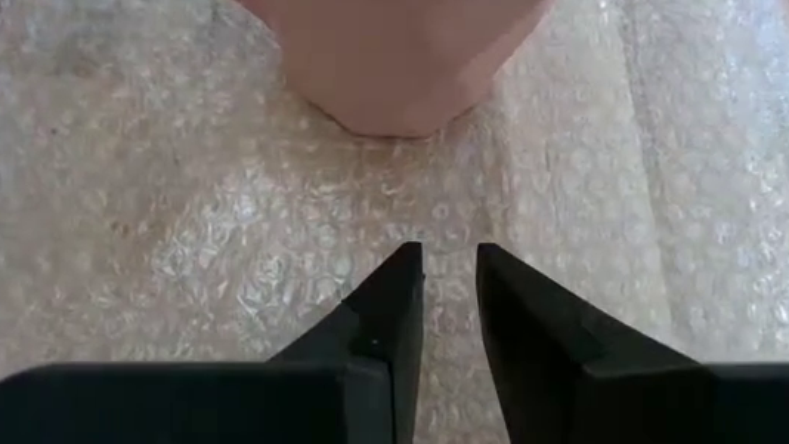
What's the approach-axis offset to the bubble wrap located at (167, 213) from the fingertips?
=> 1.3 inches.
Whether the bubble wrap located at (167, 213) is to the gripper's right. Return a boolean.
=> False
